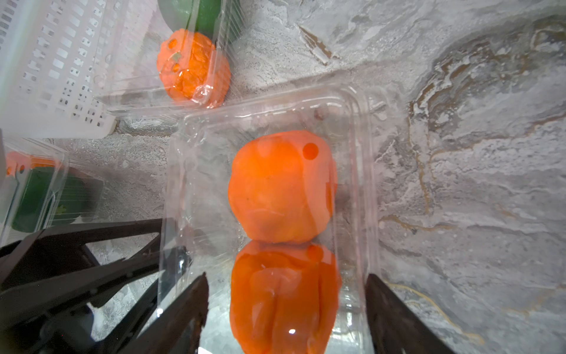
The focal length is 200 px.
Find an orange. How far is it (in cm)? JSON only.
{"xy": [286, 284], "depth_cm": 10.7}
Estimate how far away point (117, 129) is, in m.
0.270
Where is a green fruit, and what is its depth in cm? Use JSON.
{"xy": [177, 14], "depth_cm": 17.9}
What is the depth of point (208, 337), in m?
0.185
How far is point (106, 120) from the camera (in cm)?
25.4
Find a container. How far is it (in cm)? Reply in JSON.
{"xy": [327, 111], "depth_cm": 17.7}
